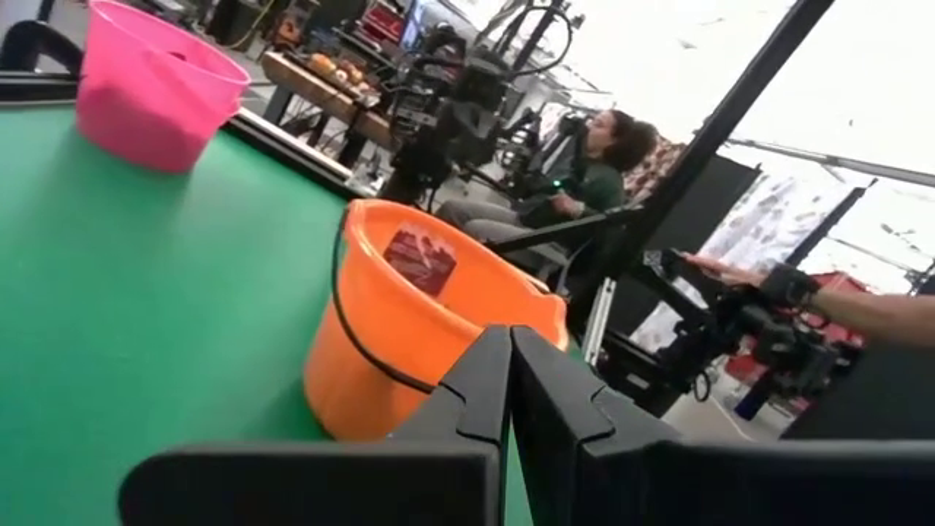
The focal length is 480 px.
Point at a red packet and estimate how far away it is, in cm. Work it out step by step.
Pixel: (420, 254)
Edge pixels: (392, 241), (450, 275)
Span in pixels = sqrt((450 - 392)**2 + (275 - 241)**2) = 67 px
Physical span ~ 5.7 cm
Distance = focal length * physical span / span in pixels = 480 * 5.7 / 67 = 40.8 cm
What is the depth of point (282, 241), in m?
0.50
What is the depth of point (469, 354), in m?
0.09
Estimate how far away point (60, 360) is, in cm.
25.1
